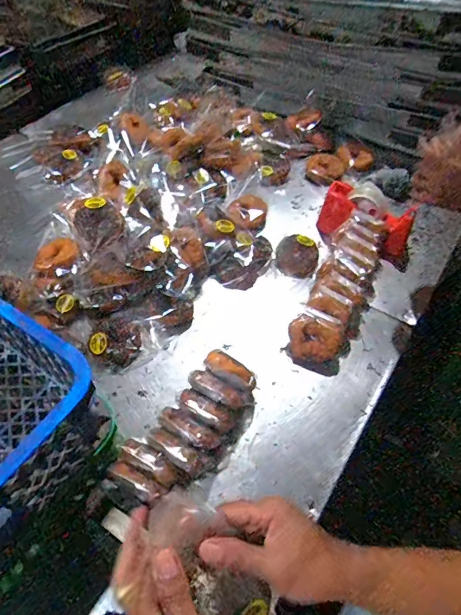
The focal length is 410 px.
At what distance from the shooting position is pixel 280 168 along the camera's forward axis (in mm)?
1039

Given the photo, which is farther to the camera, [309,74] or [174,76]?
[174,76]

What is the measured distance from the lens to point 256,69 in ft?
3.770

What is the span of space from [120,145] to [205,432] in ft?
2.555

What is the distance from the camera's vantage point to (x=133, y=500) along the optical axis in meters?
0.537

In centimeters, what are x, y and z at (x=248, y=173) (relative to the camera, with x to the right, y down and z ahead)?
(4.5, -32.7, 100.8)

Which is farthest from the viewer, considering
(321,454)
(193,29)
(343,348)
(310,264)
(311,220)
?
(193,29)

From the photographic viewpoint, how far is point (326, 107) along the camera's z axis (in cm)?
107.0

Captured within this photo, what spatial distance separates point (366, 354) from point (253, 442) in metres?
0.270

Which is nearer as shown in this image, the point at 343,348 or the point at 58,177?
the point at 343,348

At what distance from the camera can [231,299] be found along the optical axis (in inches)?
32.46

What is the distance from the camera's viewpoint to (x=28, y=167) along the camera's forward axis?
106.9 centimetres

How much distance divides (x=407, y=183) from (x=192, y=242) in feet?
1.804

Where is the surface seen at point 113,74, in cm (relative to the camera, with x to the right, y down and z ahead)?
(-36.8, -73.2, 129.0)

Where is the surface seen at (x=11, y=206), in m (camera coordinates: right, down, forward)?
(-0.538, -0.247, 1.009)

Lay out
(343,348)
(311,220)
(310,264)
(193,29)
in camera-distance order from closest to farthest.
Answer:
1. (343,348)
2. (310,264)
3. (311,220)
4. (193,29)

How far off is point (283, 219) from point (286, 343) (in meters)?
0.352

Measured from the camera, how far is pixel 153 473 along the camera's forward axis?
565 mm

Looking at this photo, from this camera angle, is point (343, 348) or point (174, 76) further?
point (174, 76)

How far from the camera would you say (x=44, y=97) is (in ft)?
4.148

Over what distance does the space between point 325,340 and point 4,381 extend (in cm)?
53.0

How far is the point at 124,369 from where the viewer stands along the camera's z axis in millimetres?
750

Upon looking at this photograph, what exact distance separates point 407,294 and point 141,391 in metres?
0.564
